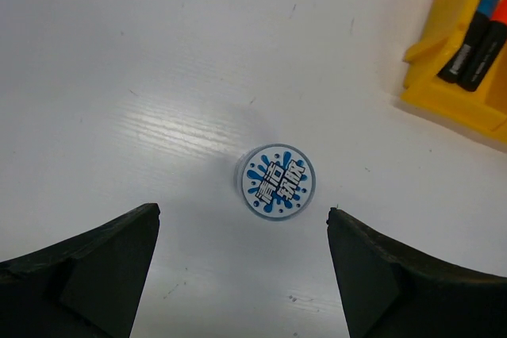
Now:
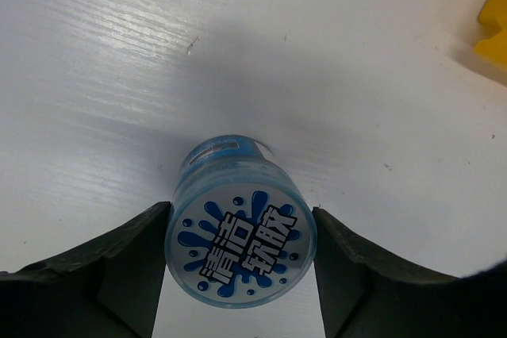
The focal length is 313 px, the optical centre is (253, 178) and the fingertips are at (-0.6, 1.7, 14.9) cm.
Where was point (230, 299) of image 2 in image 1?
[269, 214]
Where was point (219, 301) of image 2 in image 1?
[263, 214]
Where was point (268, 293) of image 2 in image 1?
[290, 213]
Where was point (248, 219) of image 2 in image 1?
[281, 166]
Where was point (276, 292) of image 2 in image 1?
[294, 212]
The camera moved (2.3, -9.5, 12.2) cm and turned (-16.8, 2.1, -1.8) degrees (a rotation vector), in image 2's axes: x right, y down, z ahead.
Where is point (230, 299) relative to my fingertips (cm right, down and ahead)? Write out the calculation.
In image 1: (269, 214)
Lens distortion: small
With the camera's turn undone = (269, 214) rotated by (16.8, -2.1, 1.8) degrees = (258, 122)
Parallax in y = 122 - 299 = -177 px
Pixels from centre = 122 - 178 = -56 px
Depth = (focal length * move down - pixels from centre * move ahead) / parallax = (313 * (-9.5) - (-56) * 12.2) / (-177) = (-2973.5 - (-683.2)) / (-177) = -2290.3 / (-177) = 12.9 cm
Right of the camera = (x - centre x) * depth / focal length = (230 - 253) * 12.9 / 313 = -0.9 cm
Down from the camera = (y - centre y) * depth / focal length = (299 - 178) * 12.9 / 313 = 5.0 cm
Offset = (right, down, depth) - fingertips = (-0.9, 5.0, 12.9) - (-0.6, 1.7, 14.9) = (-0.3, 3.3, -2.0) cm
Between the fingers? maybe
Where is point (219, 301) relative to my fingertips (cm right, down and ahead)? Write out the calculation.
In image 1: (263, 214)
Lens distortion: small
With the camera's turn undone = (263, 214) rotated by (16.8, -2.1, 1.8) degrees = (252, 122)
Parallax in y = 122 - 301 = -179 px
Pixels from centre = 122 - 178 = -56 px
Depth = (focal length * move down - pixels from centre * move ahead) / parallax = (313 * (-9.5) - (-56) * 12.2) / (-179) = (-2973.5 - (-683.2)) / (-179) = -2290.3 / (-179) = 12.8 cm
Right of the camera = (x - centre x) * depth / focal length = (219 - 253) * 12.8 / 313 = -1.4 cm
Down from the camera = (y - centre y) * depth / focal length = (301 - 178) * 12.8 / 313 = 5.0 cm
Offset = (right, down, depth) - fingertips = (-1.4, 5.0, 12.8) - (-0.6, 1.7, 14.9) = (-0.8, 3.3, -2.1) cm
Between the fingers? maybe
